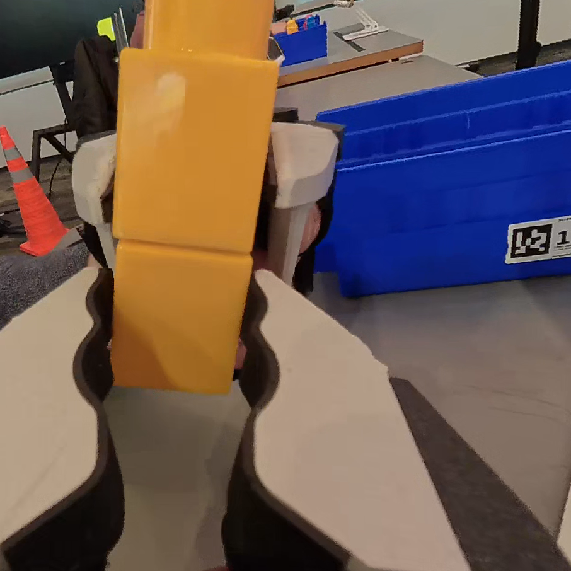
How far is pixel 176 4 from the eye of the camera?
3.99 inches

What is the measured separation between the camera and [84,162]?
0.141 m

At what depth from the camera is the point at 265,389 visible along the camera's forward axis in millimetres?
95

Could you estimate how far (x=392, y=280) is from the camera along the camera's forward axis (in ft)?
1.321

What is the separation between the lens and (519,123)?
54.0 centimetres

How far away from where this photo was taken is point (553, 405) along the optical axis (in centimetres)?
29.1

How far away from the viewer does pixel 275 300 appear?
0.114 m

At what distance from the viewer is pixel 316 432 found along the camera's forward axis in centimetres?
8.2
